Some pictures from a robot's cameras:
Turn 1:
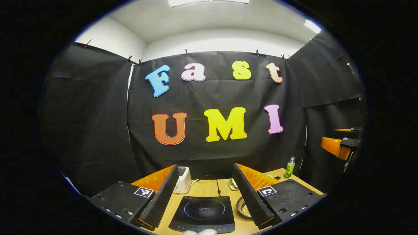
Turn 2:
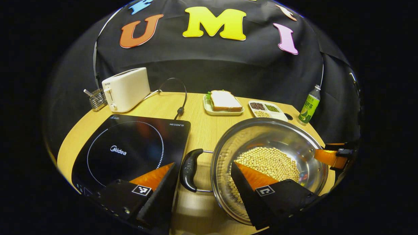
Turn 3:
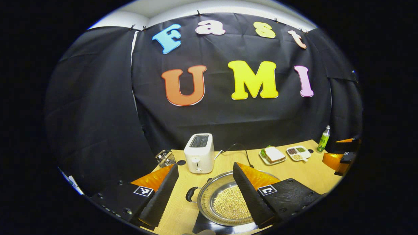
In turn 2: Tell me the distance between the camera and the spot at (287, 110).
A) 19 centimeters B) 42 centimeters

B

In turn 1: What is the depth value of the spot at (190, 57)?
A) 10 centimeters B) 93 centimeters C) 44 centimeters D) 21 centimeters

B

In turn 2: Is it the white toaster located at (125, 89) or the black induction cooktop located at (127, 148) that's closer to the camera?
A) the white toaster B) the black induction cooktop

B

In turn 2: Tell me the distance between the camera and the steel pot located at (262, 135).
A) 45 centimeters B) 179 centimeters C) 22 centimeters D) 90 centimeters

C

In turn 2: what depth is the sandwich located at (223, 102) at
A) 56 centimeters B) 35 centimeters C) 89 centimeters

B

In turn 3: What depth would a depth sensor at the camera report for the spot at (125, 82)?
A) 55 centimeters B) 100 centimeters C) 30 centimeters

A

